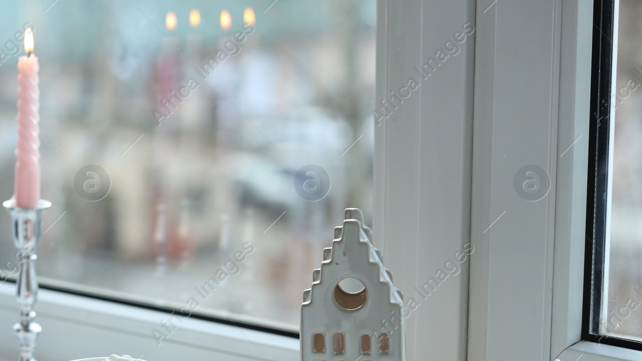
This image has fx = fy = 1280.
Quick one: depth of the silver candlestick holder at (26, 331)?
Answer: 1.33 m
Tell me if the pink twisted taper candle at (28, 133) would slide into a 0.03 m opening without touching the sides. Answer yes or no.
Answer: Yes
wondering how long the pink twisted taper candle at (28, 133) is
Answer: 0.18 m
The pink twisted taper candle at (28, 133) from the silver candlestick holder at (26, 331), distance?
Answer: 0.21 m
